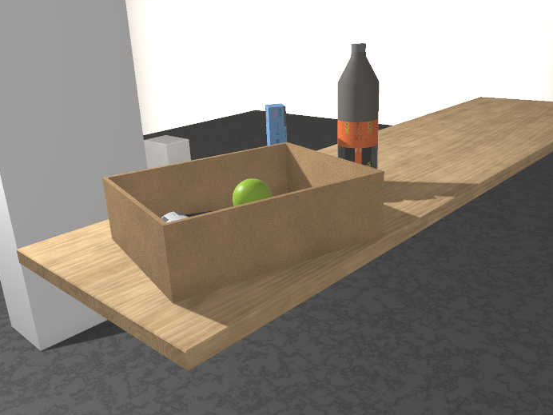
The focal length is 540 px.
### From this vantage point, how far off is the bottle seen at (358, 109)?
1151mm.

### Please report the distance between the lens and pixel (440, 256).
2780mm.

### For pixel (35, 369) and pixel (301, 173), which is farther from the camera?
Pixel (35, 369).

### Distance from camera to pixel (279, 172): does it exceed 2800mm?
Nope.

